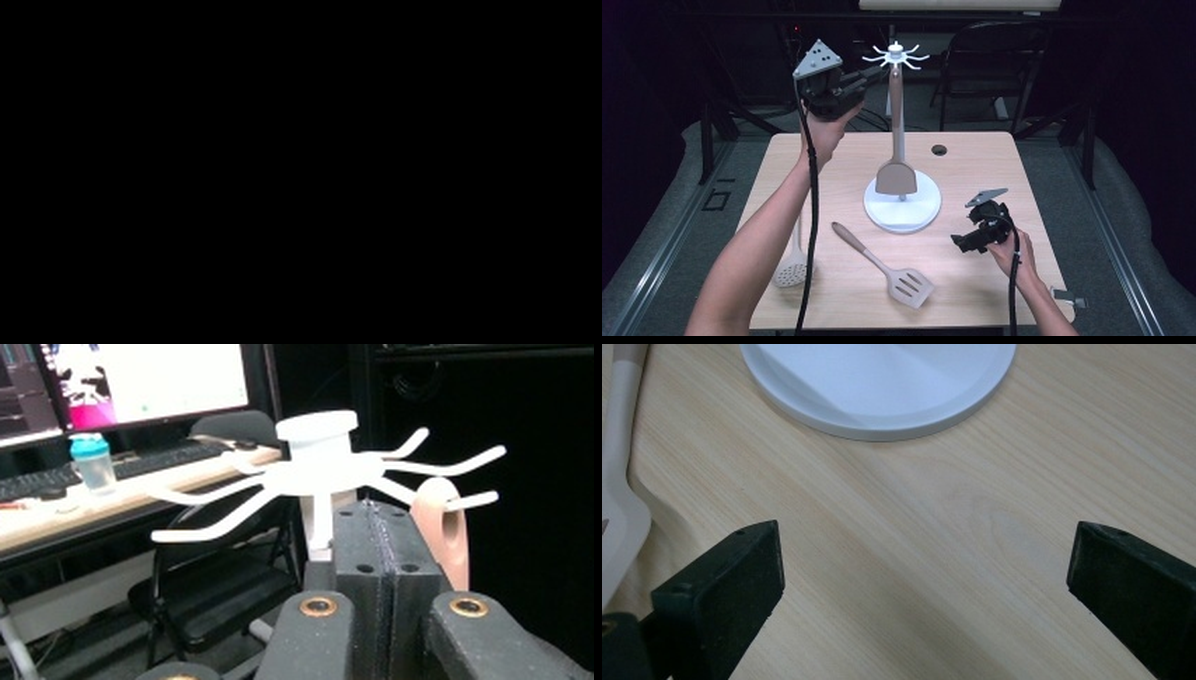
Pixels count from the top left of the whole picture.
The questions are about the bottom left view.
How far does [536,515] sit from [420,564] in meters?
1.268

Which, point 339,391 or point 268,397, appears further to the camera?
point 268,397

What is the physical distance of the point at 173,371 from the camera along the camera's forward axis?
1608mm

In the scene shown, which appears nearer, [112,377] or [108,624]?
[112,377]

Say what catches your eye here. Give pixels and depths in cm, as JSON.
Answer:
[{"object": "rack", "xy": [319, 472], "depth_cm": 13.6}]

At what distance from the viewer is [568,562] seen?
1.136 metres

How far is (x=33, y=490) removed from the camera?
130.3 cm

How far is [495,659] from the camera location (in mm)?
59

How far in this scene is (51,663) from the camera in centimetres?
180.9

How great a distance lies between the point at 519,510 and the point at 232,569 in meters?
0.896

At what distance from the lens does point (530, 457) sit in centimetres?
114.6

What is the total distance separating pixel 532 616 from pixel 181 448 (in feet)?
4.362

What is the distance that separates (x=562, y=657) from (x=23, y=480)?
170.4 centimetres

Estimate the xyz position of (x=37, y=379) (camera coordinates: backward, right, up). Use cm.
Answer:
(-142.0, -77.1, 39.4)

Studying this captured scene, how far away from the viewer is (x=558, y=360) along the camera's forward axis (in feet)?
3.338

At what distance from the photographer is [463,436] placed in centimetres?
128.9

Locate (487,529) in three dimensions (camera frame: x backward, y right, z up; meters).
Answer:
(-1.317, 0.593, -0.053)

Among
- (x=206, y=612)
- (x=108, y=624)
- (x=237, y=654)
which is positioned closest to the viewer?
(x=206, y=612)
